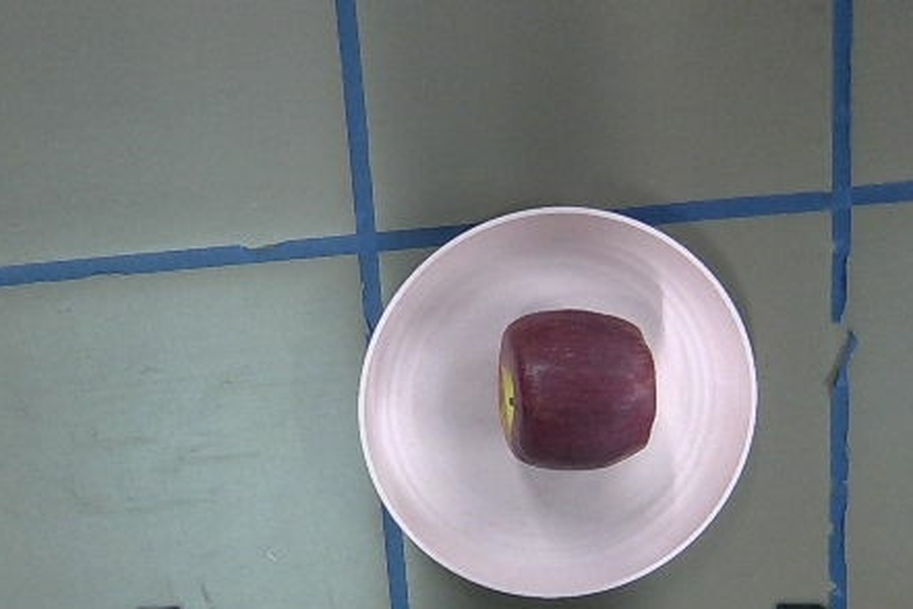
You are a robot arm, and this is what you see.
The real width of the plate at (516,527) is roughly 197 millimetres.
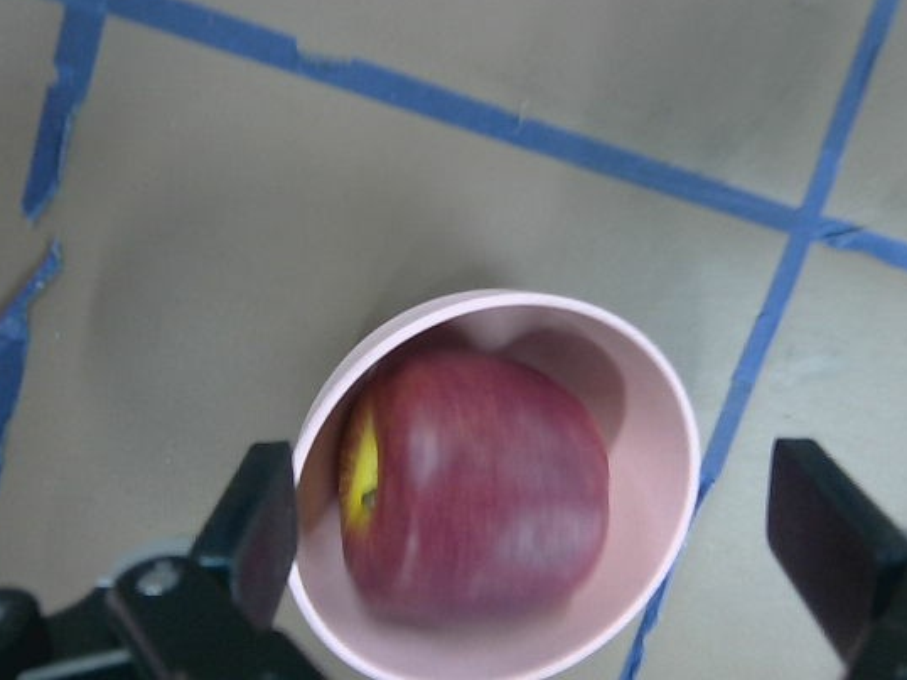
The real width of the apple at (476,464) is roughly 78 millimetres.
